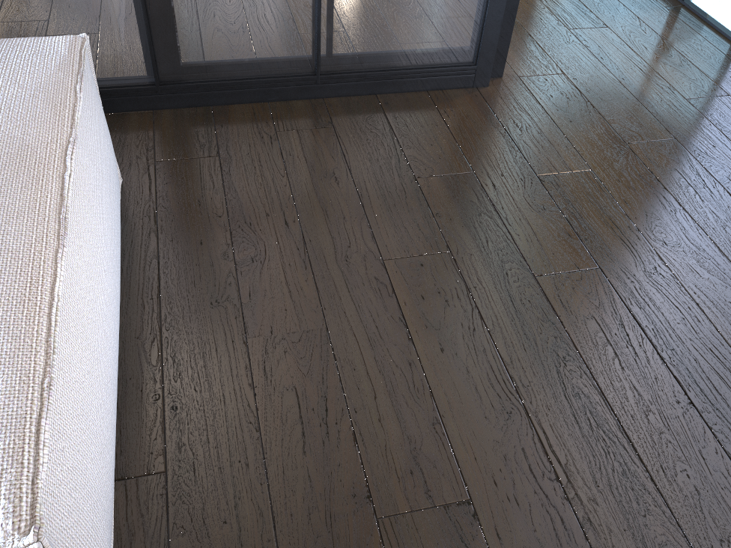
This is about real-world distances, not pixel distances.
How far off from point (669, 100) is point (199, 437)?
1.64m

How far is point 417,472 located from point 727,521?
481mm

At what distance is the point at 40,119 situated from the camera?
104 cm

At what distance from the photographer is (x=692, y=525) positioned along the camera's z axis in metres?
1.01

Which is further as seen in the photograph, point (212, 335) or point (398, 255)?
point (398, 255)

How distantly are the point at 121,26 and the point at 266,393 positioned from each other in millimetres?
1000

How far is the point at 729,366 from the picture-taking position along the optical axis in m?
1.24

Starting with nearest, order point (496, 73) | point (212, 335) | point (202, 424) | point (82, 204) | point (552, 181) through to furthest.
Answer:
point (82, 204), point (202, 424), point (212, 335), point (552, 181), point (496, 73)

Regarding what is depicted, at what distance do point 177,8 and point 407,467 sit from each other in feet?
3.93

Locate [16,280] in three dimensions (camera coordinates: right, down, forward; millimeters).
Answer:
(-420, 8, 799)

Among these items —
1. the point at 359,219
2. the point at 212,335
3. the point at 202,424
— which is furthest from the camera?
the point at 359,219

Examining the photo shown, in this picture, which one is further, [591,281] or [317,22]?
[317,22]

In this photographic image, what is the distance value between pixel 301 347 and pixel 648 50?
1.65 metres

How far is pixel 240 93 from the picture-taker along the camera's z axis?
176 centimetres

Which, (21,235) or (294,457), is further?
(294,457)

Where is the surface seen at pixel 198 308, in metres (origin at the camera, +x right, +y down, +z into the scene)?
(-0.32, 0.07, 1.26)

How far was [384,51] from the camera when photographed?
5.88 feet

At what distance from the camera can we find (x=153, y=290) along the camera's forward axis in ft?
4.22

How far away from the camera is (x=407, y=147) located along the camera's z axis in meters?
1.69

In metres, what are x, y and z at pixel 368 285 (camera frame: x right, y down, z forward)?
(0.01, 0.02, 1.33)

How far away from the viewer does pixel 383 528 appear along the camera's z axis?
976mm

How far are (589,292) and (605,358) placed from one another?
6.7 inches

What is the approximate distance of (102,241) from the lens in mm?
1034
